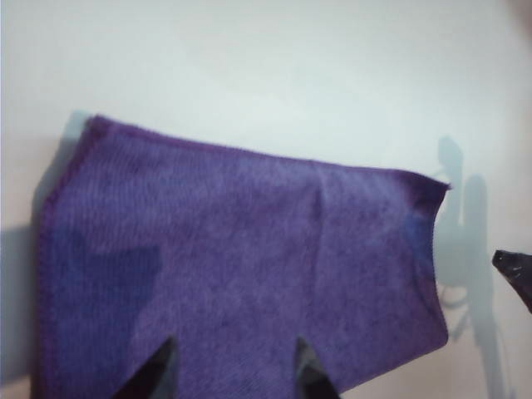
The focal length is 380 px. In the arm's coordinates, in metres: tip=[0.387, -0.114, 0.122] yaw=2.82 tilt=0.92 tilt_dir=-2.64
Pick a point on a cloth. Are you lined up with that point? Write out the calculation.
Cloth: at (242, 266)
Where the gripper would land if it went straight down: (118, 308)
Offset right in the image ≈ 0.064 m
Offset up in the image ≈ 0.015 m
Image right, in the arm's axes = (cos(yaw), sin(yaw)) = (cos(2.82), sin(2.82)) = (-0.949, 0.316)
Image up, in the arm's axes = (-sin(yaw), cos(yaw)) = (-0.316, -0.949)
Move = offset right × image right + offset up × image up = 0.064 × (-0.949, 0.316) + 0.015 × (-0.316, -0.949) = (-0.065, 0.006) m
Goal = tip + move = (0.387, -0.114) + (-0.065, 0.006) = (0.322, -0.108) m
Distance to move = √((-0.065)² + 0.006²) = 0.065 m
Lined up (within 0.02 m)? 0.065 ≥ 0.02, so no
